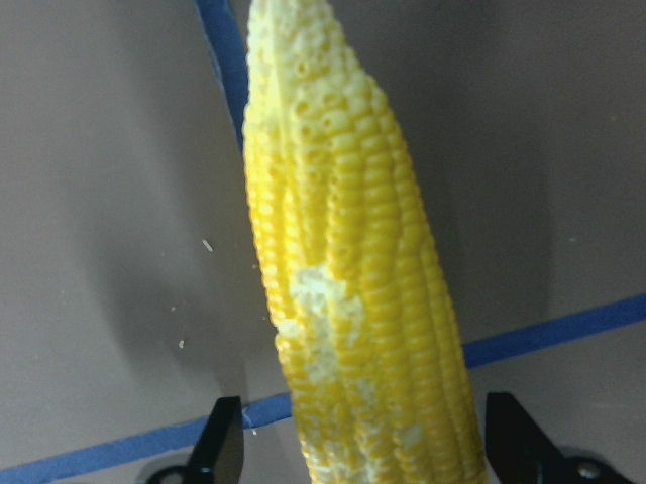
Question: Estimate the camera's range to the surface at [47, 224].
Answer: 5.8 inches

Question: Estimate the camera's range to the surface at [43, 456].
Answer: 6.6 inches

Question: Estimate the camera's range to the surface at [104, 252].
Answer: 5.9 inches

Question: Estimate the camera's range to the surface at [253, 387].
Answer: 6.5 inches

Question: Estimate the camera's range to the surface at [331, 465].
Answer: 4.8 inches

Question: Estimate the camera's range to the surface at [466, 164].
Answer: 5.8 inches

